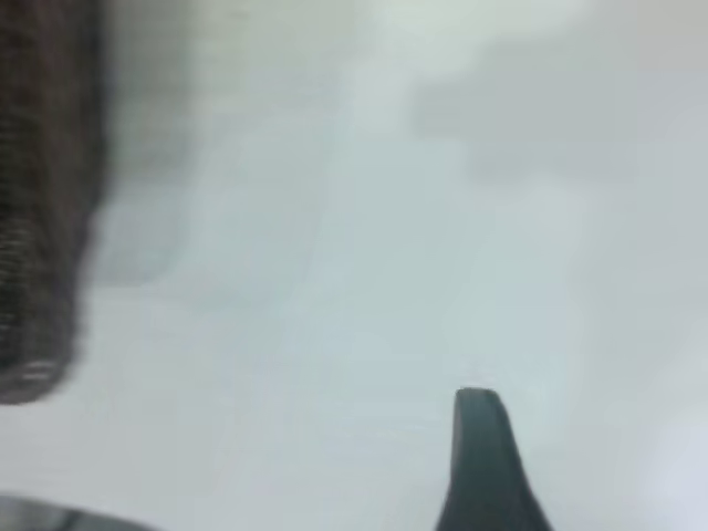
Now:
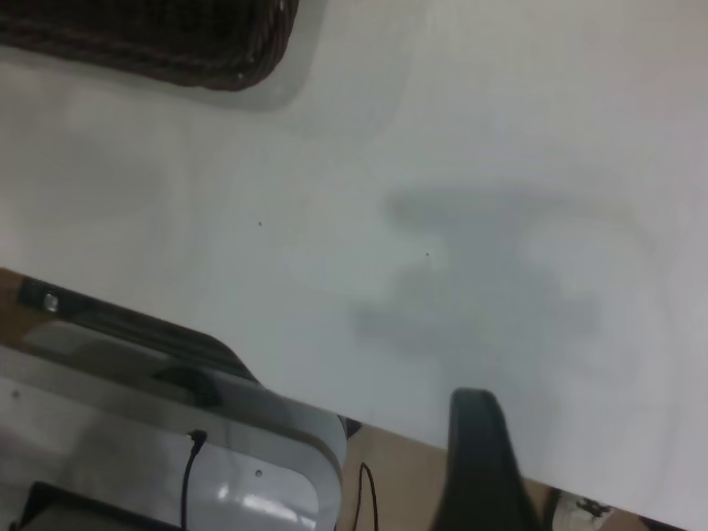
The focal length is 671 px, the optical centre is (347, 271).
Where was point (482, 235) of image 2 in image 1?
[450, 400]
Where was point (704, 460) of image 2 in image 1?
out of view
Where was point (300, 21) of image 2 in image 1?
[146, 158]
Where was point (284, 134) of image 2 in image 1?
[166, 303]
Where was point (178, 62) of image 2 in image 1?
out of view
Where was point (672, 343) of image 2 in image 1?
out of view
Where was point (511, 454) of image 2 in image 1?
on the gripper
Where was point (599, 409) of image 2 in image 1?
out of view
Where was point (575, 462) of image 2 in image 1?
out of view
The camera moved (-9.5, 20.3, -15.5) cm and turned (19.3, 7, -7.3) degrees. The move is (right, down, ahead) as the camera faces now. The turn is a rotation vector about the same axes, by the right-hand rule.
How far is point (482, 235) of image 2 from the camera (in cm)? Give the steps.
In image 1: (450, 400)
Lens distortion: small
Corrected for the turn = (450, 400) rotated by (-19.3, -7, 7.3) degrees = (340, 667)
Disparity in y = 667 - 235 = 432 px
Pixels from centre = 667 - 271 = 396 px
Depth = (focal length * move down - pixels from centre * move ahead) / disparity = (671 * 20.3 - 396 * (-15.5)) / 432 = (13621.3 - (-6138)) / 432 = 19759.3 / 432 = 45.7 cm
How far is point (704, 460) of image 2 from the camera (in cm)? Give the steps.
In image 1: out of view, so can't triangulate
Depth by eye ~ 46.6 cm
